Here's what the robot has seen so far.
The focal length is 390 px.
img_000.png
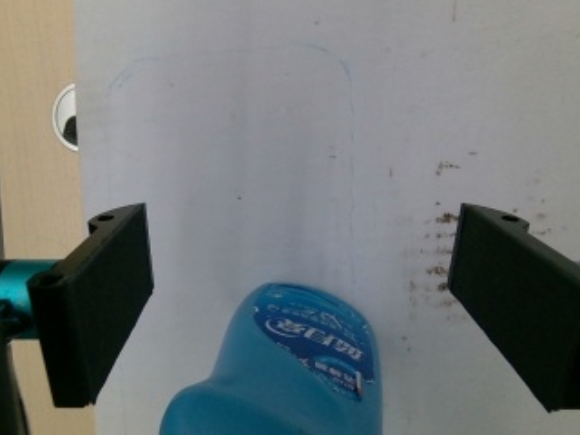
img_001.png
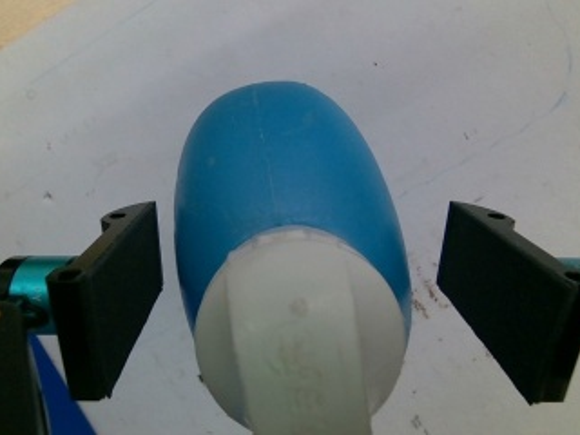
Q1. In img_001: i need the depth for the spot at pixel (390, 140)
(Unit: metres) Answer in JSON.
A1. {"result_m": 0.244}

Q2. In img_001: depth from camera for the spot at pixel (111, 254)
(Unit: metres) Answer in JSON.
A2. {"result_m": 0.074}

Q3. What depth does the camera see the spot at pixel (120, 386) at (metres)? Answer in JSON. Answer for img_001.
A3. {"result_m": 0.259}

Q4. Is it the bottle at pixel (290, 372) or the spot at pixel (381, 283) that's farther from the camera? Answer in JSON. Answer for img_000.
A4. {"result": "spot at pixel (381, 283)"}

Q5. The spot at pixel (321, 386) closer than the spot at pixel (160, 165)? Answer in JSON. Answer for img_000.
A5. {"result": true}

